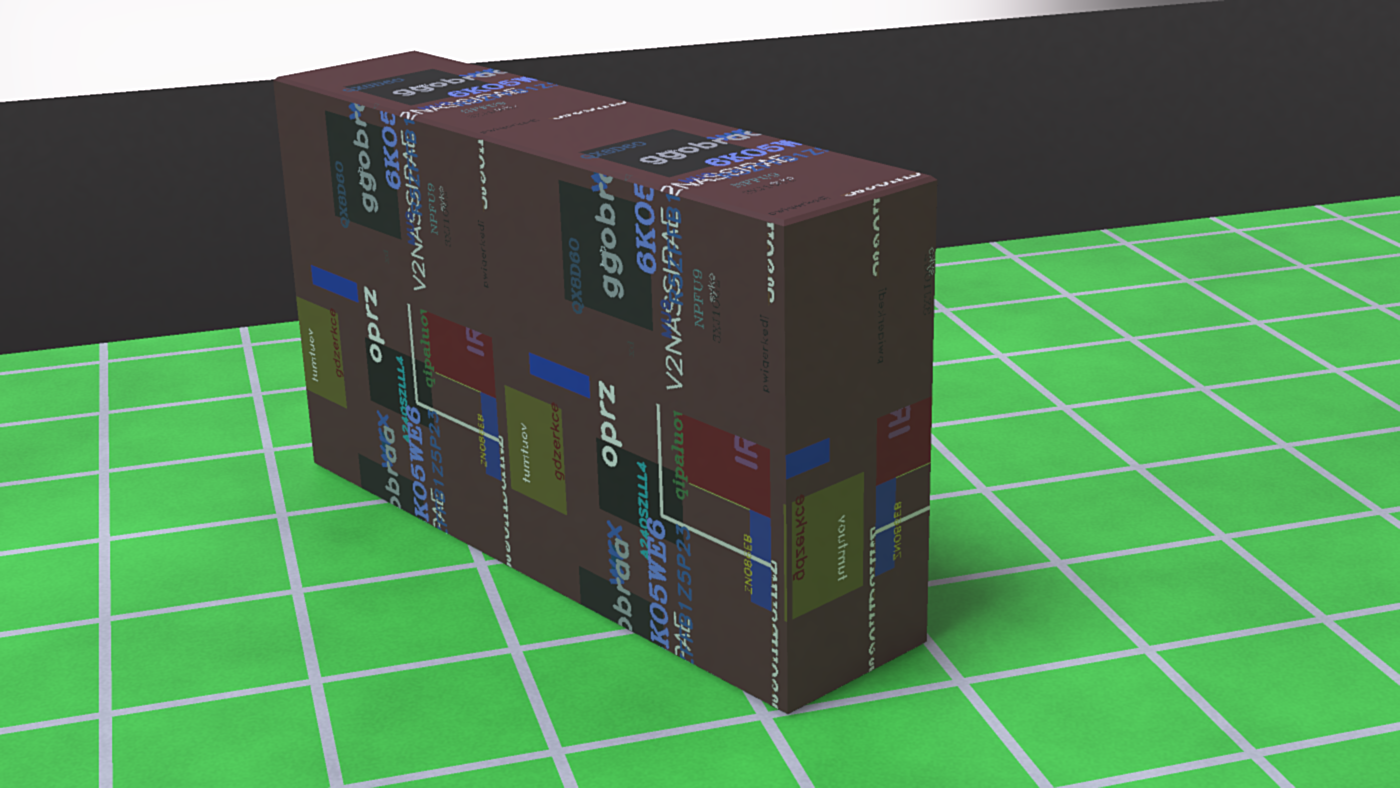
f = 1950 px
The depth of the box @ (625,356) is 0.373 m.
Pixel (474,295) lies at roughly 0.406 m from the camera.
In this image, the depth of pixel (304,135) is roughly 0.441 m.
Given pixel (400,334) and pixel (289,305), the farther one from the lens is pixel (289,305).
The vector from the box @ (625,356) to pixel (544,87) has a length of 0.083 m.
